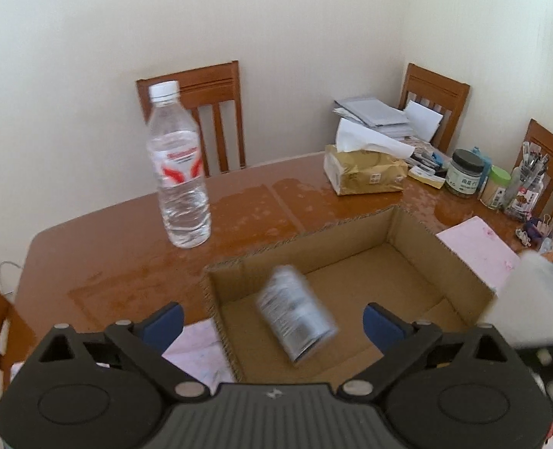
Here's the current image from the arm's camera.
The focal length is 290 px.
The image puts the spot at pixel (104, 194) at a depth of 104.6cm.
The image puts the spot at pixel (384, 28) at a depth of 110.5cm.
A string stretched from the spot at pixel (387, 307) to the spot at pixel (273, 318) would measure 13.0cm.
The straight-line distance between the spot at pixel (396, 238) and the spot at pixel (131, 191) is 108.6cm.
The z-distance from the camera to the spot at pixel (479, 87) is 90.5cm.
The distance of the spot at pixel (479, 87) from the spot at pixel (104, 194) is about 168.4cm.
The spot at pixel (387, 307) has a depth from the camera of 29.2cm.
